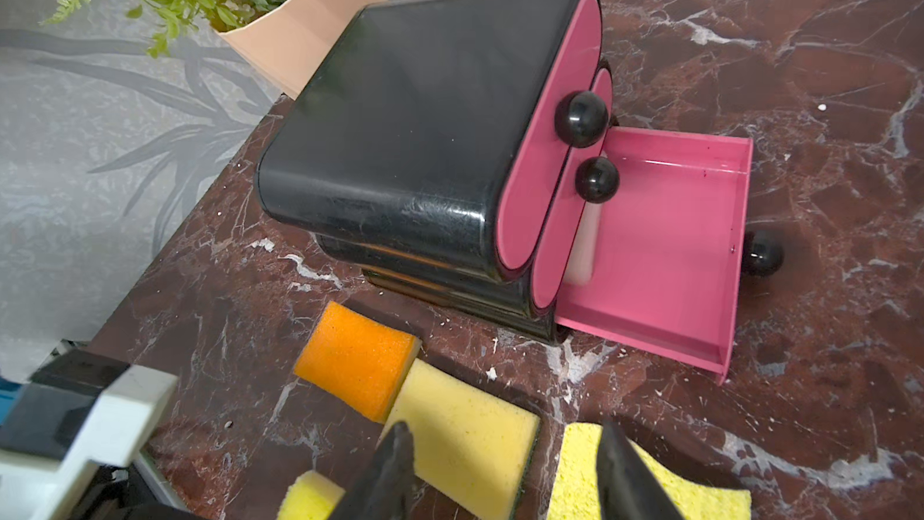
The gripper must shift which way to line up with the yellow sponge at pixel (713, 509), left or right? right
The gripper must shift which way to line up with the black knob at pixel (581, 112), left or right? right
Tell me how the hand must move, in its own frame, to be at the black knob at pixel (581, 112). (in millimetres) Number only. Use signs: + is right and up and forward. 43, 37, 156
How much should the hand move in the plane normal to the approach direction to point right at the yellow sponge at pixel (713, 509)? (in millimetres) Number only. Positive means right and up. 120, -151
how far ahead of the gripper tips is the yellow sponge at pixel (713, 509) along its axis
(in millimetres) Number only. 68
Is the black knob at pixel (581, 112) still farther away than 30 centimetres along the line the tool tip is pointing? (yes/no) No
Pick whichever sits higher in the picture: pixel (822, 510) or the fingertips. The fingertips
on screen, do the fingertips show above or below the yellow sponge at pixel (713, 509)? Above
